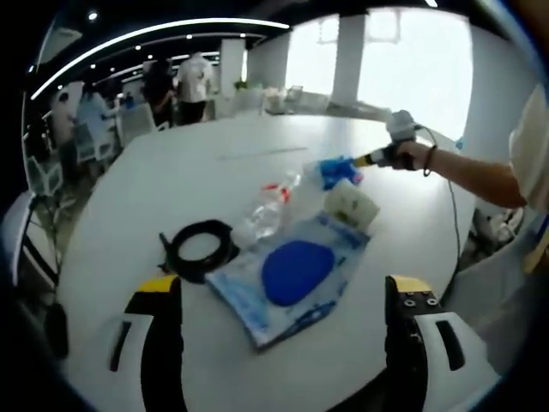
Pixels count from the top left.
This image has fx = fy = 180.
The camera is separated from the white printed pack @ (350, 204) by 0.28 m.
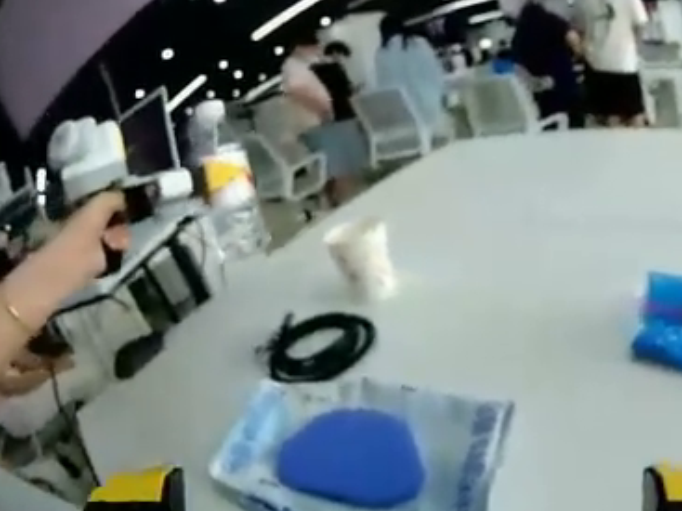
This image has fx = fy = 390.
The camera is separated from the paper cup @ (361, 257) by 0.41 m.
